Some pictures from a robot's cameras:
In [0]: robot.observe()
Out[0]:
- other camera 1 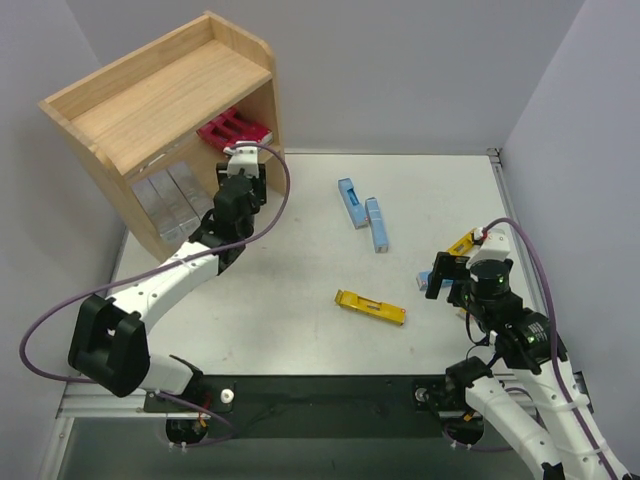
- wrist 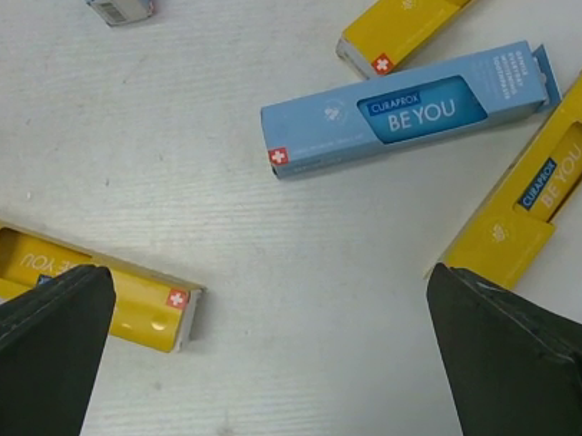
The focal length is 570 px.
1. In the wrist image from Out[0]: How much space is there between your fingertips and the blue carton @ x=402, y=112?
That's about 8.0 in.
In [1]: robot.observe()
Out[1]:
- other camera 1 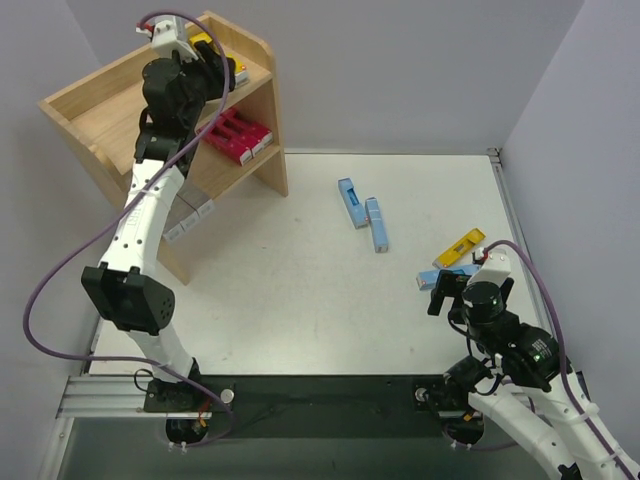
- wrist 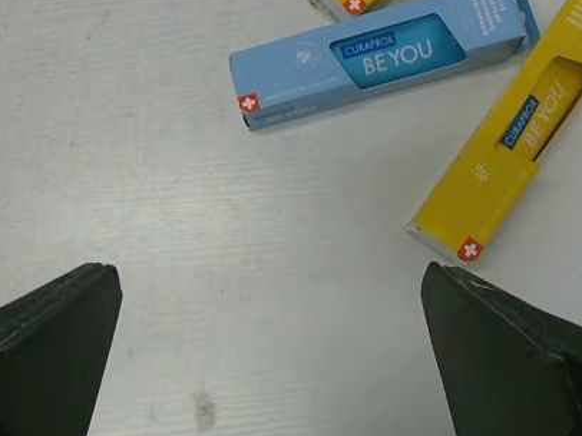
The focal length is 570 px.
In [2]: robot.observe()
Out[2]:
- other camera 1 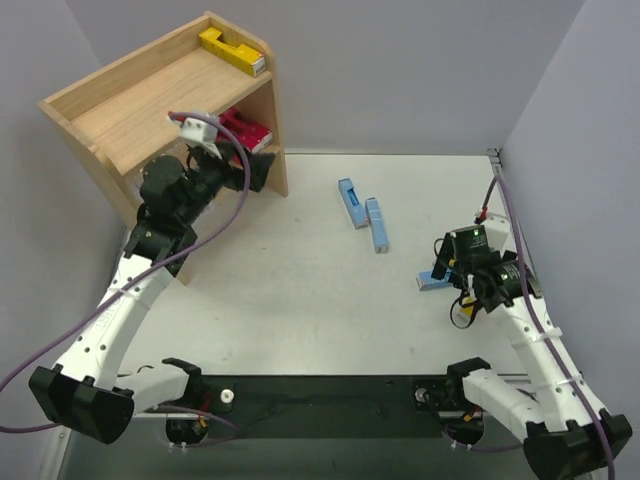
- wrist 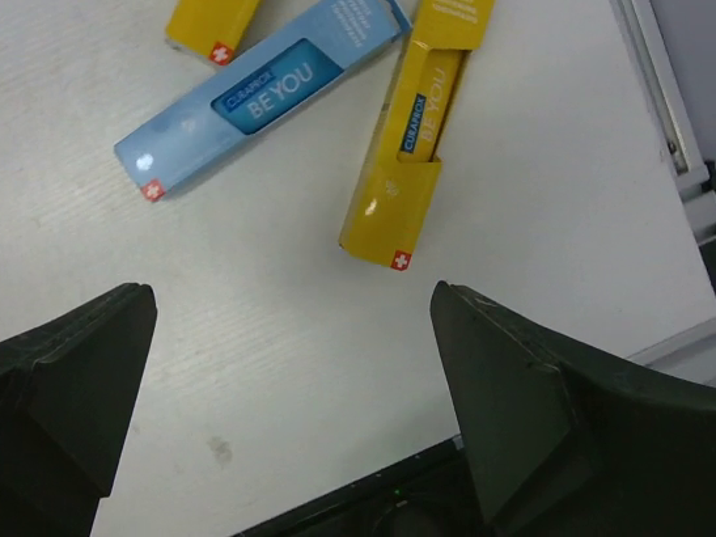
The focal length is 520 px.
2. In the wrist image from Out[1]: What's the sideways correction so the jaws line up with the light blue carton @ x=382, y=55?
Roughly 2.5 in to the right.
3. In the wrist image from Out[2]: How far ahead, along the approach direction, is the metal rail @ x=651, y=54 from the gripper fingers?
About 7.9 in.
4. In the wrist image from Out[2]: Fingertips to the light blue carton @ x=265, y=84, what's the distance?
About 6.1 in straight-line.
